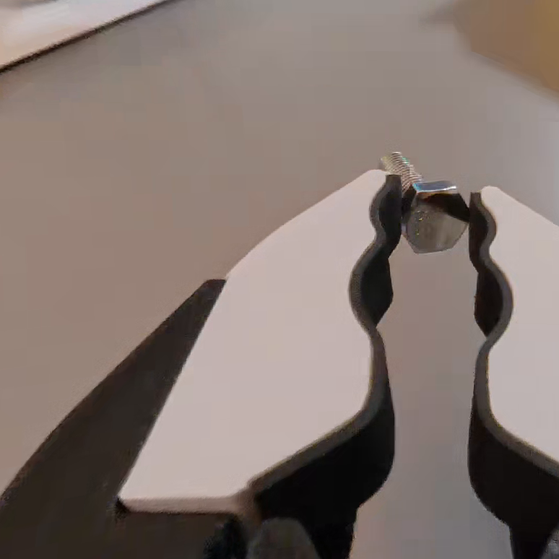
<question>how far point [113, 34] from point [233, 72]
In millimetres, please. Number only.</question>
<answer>84</answer>
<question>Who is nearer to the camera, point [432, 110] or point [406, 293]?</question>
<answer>point [406, 293]</answer>
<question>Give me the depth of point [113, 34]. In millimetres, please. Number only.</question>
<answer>367</answer>
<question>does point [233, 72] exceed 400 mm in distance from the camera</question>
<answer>No</answer>
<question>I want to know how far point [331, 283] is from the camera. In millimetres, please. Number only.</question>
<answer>96</answer>
